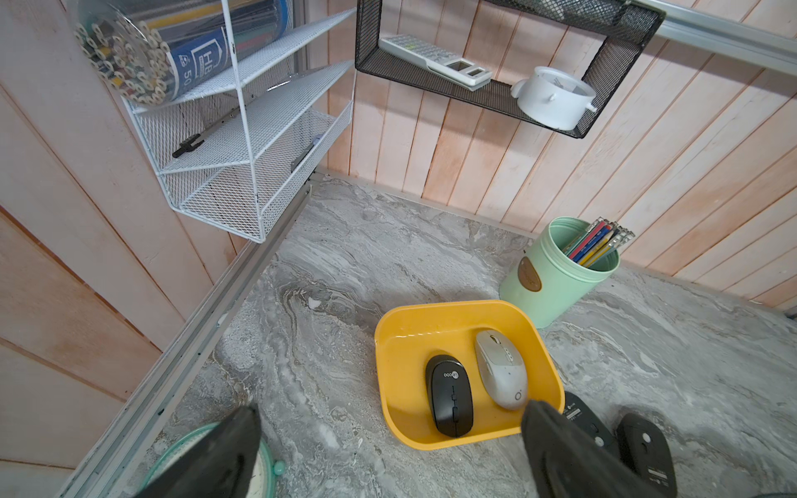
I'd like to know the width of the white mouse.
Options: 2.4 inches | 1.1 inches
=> 2.4 inches
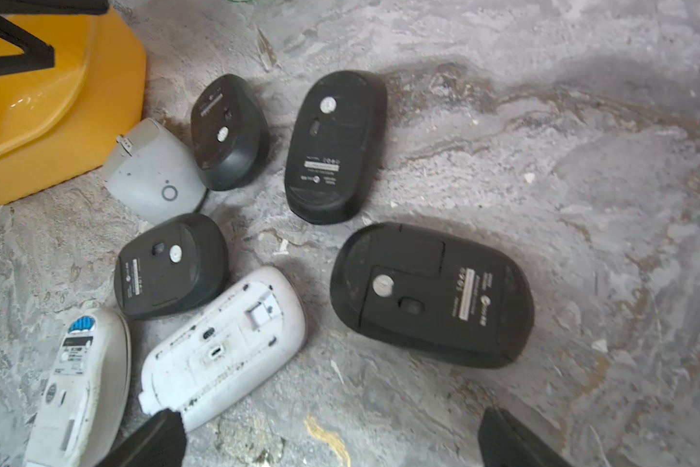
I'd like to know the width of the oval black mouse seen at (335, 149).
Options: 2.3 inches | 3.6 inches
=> 2.3 inches
